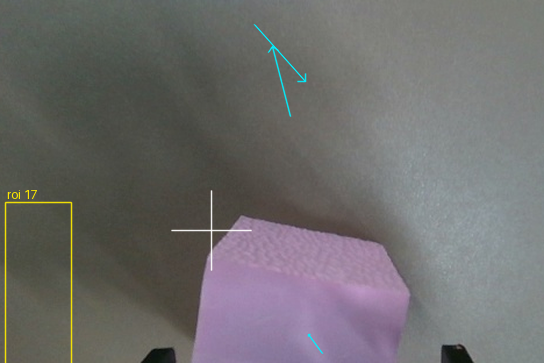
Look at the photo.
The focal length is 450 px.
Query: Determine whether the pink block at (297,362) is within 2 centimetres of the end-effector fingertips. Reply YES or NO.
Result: NO
